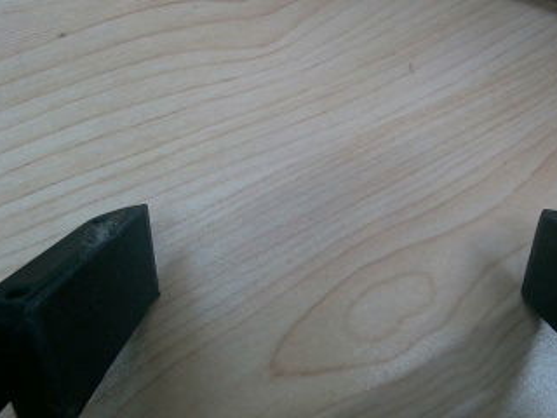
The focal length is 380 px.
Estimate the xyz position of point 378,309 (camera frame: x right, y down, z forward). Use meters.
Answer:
(0.025, 0.025, 0.093)

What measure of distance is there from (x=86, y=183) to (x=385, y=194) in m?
0.086

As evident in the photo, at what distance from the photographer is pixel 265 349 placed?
91 mm

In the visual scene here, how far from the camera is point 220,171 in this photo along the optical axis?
112mm

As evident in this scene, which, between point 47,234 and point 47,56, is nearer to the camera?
point 47,234

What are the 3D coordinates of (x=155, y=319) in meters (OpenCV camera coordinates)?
(-0.030, 0.027, 0.096)

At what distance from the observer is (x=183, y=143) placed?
11.7 cm

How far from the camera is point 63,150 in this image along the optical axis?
4.65 inches

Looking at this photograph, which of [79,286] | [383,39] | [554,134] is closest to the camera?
[79,286]

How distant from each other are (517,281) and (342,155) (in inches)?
2.29

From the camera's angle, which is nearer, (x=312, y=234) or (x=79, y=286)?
(x=79, y=286)

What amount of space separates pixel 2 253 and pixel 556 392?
0.467 ft

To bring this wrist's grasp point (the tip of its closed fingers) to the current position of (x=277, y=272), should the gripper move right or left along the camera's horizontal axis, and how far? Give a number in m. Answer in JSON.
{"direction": "left", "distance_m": 0.018}

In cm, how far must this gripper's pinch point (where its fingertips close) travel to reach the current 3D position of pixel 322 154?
2.4

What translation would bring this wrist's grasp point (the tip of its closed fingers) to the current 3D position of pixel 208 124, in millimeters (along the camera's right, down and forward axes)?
(-39, -34, 7)

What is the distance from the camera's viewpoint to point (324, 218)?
10.4 cm

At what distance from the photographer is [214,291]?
0.097 meters

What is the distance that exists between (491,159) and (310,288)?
67mm

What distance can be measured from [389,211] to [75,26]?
0.418 ft

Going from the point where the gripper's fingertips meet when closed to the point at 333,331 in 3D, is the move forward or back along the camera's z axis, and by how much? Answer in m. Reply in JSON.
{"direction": "back", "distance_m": 0.021}

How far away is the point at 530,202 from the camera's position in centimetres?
10.2

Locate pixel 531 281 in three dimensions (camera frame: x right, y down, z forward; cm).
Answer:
(5.8, 1.6, 8.2)

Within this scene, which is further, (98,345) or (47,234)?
(47,234)

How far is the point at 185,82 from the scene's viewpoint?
0.127m

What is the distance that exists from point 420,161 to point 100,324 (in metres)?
0.091

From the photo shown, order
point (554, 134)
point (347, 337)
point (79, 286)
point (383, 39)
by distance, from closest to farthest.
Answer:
point (79, 286)
point (347, 337)
point (554, 134)
point (383, 39)

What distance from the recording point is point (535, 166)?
0.107 metres
